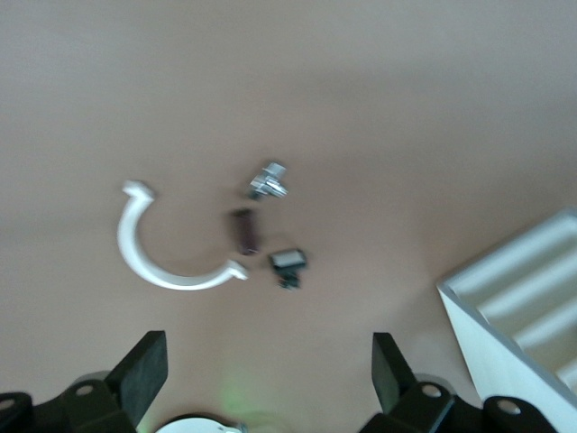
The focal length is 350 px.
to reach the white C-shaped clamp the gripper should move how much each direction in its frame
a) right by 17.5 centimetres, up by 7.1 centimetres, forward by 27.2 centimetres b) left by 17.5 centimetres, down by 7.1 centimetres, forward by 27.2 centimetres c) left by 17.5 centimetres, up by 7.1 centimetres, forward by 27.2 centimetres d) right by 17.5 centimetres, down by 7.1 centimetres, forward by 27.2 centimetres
c)

